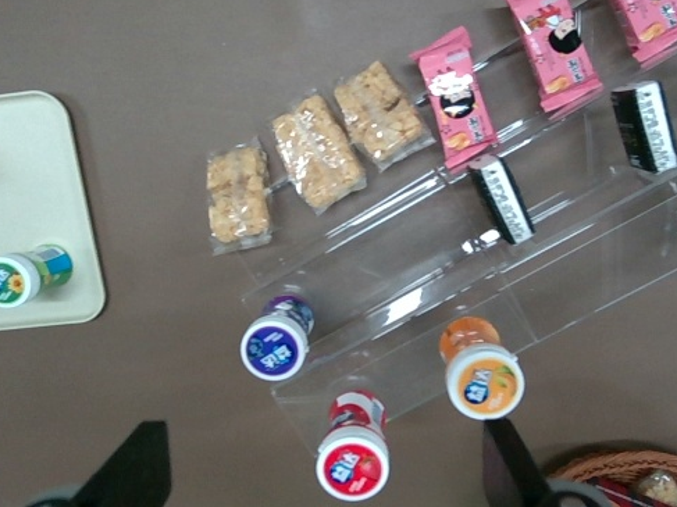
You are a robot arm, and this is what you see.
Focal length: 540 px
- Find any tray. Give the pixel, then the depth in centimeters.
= (13,171), 61.7 centimeters
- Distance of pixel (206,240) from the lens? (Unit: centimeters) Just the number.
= 61.7
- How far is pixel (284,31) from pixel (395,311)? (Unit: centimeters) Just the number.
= 32.8
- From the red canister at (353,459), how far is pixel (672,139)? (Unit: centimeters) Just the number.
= 36.2
